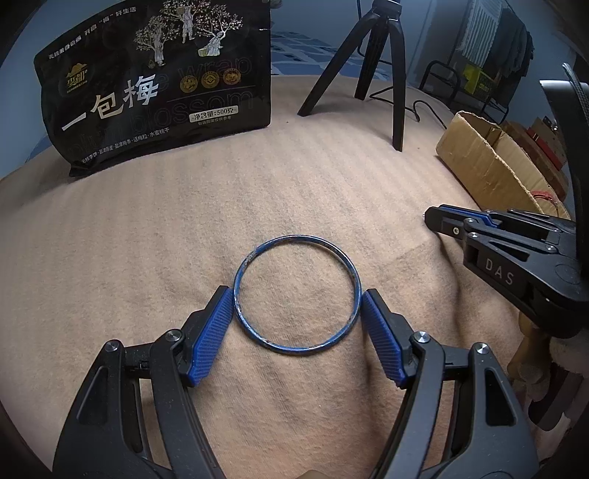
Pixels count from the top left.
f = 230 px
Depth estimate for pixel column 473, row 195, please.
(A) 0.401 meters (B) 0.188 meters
B

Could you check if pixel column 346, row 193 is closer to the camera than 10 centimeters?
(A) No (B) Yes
A

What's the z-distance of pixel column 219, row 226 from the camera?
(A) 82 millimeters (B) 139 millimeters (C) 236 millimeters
B

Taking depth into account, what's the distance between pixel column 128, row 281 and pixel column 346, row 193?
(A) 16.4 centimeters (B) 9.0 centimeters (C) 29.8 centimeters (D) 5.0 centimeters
A

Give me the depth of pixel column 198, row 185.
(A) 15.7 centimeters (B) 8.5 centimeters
A

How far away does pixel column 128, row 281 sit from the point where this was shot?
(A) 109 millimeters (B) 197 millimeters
A

